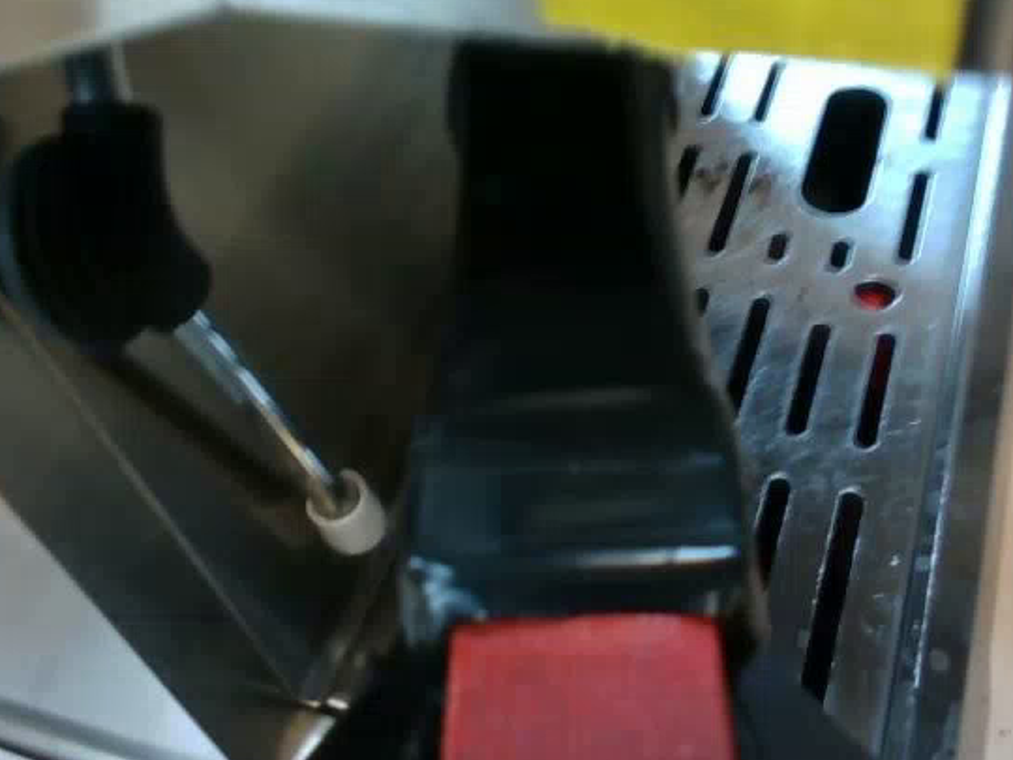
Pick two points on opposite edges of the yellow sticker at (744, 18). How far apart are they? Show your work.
Physical size ≈ 2.6 cm
Edges: (546, 18), (963, 18)
Apparent size = 963 - 546 = 417 px
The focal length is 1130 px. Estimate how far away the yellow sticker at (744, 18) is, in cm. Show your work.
Distance = focal length · physical size / apparent size = 1130 · 2.6 / 417 = 7.0 cm
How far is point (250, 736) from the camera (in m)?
0.22
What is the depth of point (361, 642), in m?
0.24
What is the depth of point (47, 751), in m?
0.23
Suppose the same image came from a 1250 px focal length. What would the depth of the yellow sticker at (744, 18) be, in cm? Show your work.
Distance = focal length · physical size / apparent size = 1250 · 2.6 / 417 = 7.8 cm
